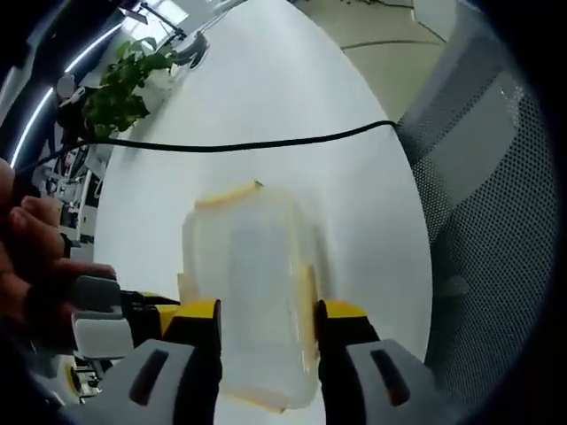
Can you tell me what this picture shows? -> A gripper with black and yellow fingers is positioned over a translucent container with yellowish tape-like strips on a white table, with a black cable stretched across and a green plant in the background.
please estimate depth for the white worktop at <354, 212>
I need it in meters. -> The white worktop at <354, 212> sits about 0.170 m away.
How far does the camera sit from the spot at pixel <266, 313>, in meters? -> About 0.185 m from the camera.
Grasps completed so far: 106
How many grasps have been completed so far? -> So far, 106 grasps have been completed.
How far is the table at <266, 88> from where the picture was taken, in meters? -> Looks like 0.259 m.
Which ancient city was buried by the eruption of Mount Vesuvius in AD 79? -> Pompeii
What's the z-distance of the spot at pixel <275, 347> from the camera, in meters? -> I'd say 0.170 m.
